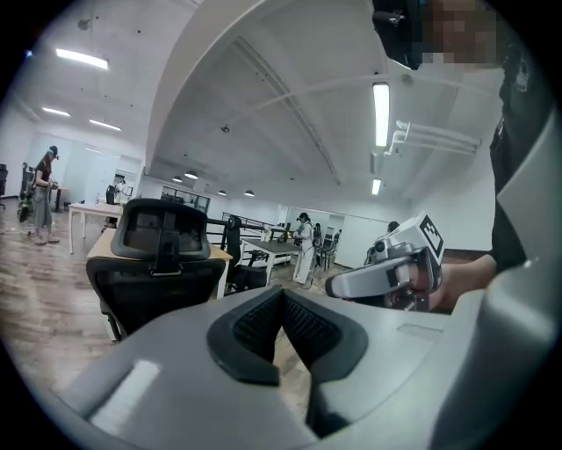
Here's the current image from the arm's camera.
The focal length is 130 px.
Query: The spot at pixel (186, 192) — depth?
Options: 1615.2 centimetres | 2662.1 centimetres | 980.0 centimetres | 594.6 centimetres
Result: 594.6 centimetres
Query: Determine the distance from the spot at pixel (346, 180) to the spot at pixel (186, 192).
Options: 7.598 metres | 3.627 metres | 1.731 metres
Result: 7.598 metres
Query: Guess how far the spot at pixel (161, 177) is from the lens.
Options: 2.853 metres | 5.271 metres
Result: 5.271 metres
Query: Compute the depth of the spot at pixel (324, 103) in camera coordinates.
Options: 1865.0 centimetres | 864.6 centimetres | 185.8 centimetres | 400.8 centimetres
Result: 185.8 centimetres
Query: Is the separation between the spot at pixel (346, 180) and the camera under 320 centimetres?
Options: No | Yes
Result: No
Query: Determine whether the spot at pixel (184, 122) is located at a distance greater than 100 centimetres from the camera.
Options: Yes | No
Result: Yes
